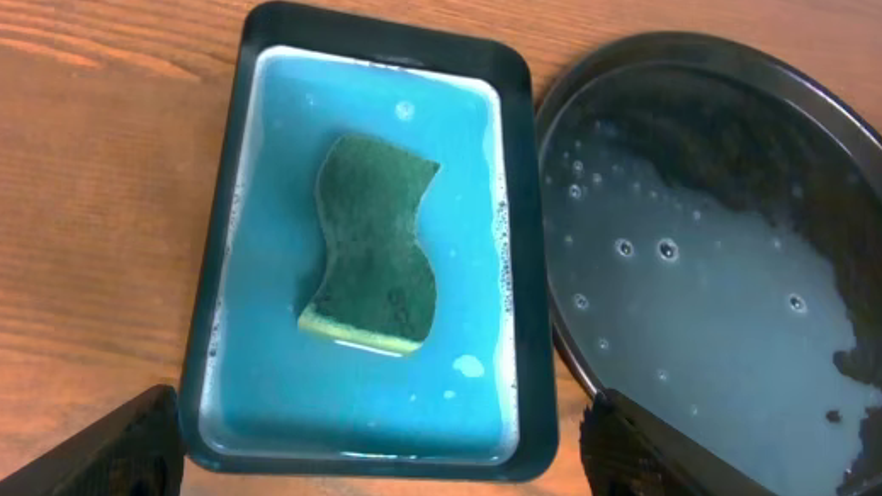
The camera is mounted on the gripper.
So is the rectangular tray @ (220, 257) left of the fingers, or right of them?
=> Confirmed: left.
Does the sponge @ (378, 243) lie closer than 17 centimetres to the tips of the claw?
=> nope
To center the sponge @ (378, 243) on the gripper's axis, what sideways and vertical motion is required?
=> Move the gripper 0.3 centimetres left and 7.3 centimetres down.
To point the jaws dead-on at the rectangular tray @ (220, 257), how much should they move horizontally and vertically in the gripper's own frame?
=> You'd move 9.1 centimetres left and 8.0 centimetres down.
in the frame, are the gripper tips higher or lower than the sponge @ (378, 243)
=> The gripper tips are lower in the frame.
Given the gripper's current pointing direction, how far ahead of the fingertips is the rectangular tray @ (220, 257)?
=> Around 19.4 centimetres forward.
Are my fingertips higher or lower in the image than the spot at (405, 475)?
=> In the image, the fingertips appear higher than the spot at (405, 475).
